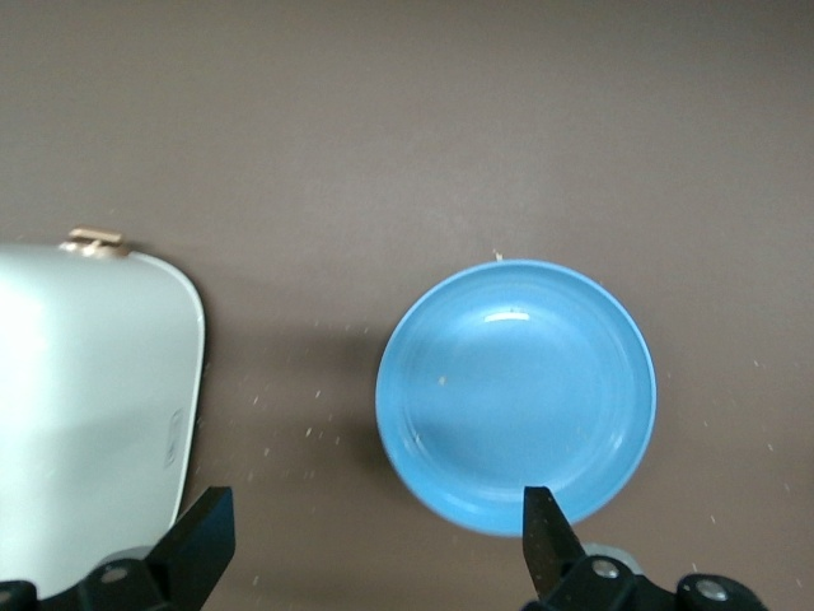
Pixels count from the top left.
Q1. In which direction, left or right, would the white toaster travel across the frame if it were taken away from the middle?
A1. Left

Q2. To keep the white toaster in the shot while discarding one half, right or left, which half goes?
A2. Right

